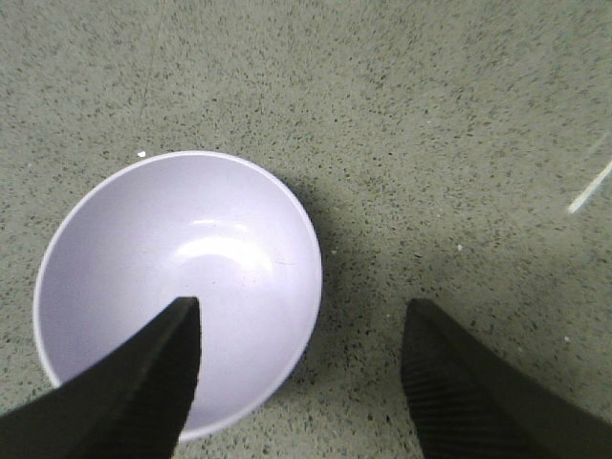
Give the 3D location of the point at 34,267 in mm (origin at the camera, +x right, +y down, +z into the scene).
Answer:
(-166, 33, 292)

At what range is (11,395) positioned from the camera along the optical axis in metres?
0.262

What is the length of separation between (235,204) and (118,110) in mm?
134

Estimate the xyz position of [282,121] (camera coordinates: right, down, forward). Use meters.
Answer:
(-0.016, -0.063, 0.323)

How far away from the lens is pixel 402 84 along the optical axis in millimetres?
330

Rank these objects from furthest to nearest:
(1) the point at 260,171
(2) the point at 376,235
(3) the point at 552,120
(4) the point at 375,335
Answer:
(3) the point at 552,120 → (2) the point at 376,235 → (4) the point at 375,335 → (1) the point at 260,171

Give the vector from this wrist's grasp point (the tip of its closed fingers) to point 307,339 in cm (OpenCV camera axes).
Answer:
(0.0, 2.4, 8.4)

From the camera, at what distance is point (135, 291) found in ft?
0.862

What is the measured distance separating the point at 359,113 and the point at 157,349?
0.853 feet

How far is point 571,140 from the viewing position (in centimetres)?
30.3

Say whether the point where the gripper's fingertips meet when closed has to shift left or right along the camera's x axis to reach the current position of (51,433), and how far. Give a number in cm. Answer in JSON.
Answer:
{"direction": "left", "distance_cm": 3.3}

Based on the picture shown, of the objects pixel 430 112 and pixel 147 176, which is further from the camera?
pixel 430 112

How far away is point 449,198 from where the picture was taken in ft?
0.960

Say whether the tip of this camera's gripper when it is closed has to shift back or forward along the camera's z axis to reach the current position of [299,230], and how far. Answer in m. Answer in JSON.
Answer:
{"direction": "forward", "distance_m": 0.114}

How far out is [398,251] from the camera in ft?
0.922

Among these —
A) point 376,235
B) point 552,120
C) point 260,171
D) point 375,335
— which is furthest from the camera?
point 552,120

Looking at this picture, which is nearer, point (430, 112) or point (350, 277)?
point (350, 277)

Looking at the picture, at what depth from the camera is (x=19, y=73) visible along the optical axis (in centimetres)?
35.8

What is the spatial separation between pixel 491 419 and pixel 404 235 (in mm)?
216

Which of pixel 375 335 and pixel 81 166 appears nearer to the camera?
pixel 375 335

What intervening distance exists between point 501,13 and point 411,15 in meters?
0.065

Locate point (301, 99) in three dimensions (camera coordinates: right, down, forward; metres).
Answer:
(-0.003, -0.079, 0.330)

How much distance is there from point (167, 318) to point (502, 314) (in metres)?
0.214

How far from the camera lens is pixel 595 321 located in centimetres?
25.8

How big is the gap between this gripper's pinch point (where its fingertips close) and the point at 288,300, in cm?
12.6

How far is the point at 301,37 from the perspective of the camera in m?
0.354

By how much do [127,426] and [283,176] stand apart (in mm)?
241
